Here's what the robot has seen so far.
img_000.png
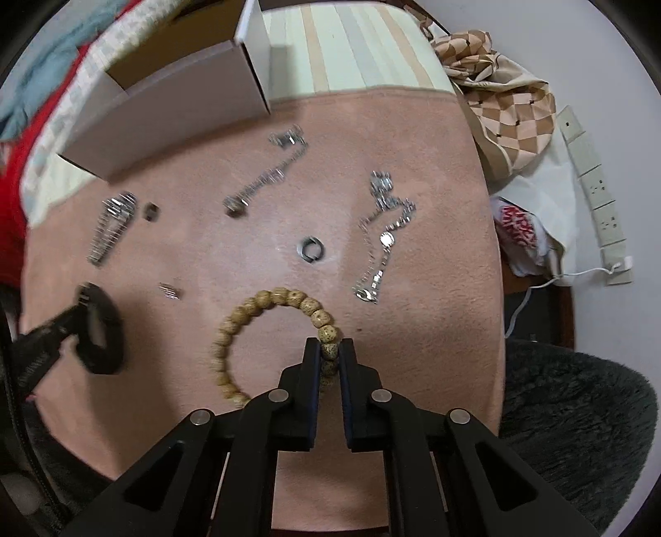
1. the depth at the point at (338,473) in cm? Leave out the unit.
12.5
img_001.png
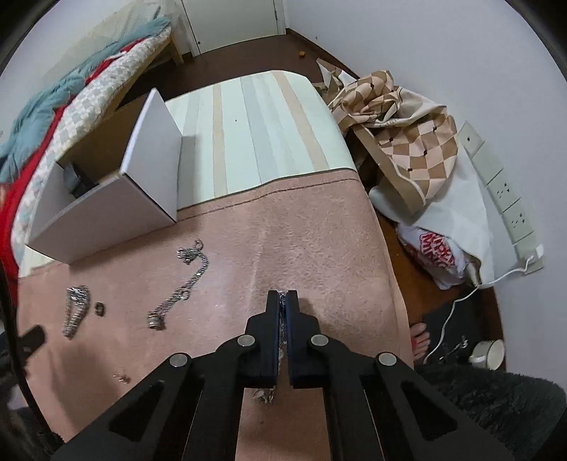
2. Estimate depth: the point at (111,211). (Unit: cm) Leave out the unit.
12.3
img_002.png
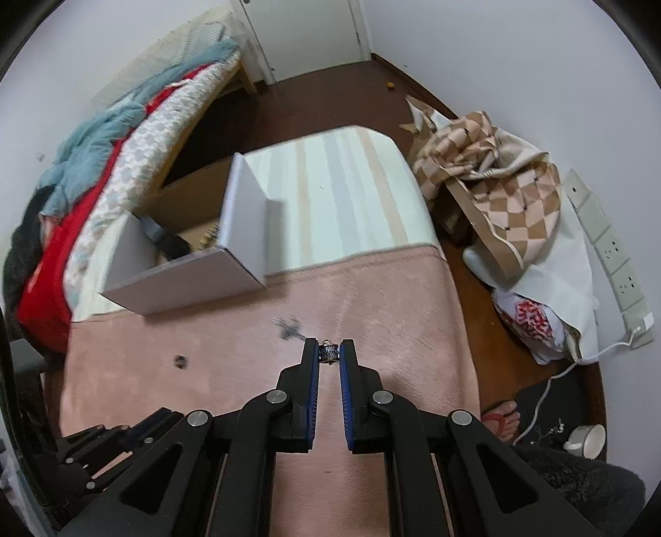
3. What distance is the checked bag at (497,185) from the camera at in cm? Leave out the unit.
51.2
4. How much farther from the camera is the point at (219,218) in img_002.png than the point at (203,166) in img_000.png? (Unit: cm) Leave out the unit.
13.4
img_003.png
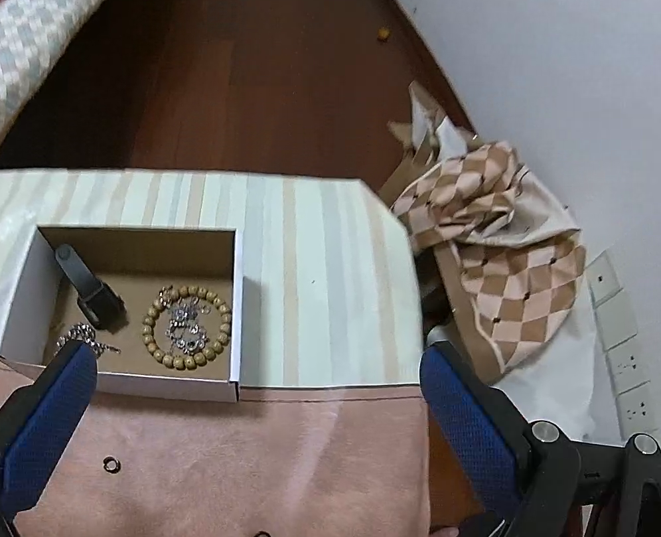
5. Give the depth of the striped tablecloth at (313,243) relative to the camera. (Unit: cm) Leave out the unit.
38.7
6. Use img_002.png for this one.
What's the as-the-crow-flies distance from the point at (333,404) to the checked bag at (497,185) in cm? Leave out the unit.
61.5
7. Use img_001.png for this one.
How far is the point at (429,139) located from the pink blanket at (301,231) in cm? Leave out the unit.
52.2
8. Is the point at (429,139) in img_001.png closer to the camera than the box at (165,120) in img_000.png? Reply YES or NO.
NO
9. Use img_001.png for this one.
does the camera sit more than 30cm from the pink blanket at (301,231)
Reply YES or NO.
NO
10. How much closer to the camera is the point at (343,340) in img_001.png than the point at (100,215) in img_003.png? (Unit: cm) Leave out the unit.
24.0
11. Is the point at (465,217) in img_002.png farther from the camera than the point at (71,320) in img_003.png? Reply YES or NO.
YES
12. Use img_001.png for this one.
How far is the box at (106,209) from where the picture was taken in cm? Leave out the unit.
11.8
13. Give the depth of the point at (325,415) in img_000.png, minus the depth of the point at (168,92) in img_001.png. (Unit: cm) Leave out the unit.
-97.7
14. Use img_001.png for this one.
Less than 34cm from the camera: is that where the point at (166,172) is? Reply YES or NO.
YES
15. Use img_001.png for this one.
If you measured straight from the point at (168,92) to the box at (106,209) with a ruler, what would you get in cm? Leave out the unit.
156.9
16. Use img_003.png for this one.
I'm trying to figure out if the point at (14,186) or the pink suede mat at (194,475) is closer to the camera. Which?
pink suede mat at (194,475)
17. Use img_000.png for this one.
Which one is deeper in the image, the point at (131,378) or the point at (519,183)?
point at (519,183)
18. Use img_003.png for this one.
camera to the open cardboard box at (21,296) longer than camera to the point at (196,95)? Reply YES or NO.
NO
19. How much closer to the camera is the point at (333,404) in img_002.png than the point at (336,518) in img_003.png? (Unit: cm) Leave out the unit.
10.6
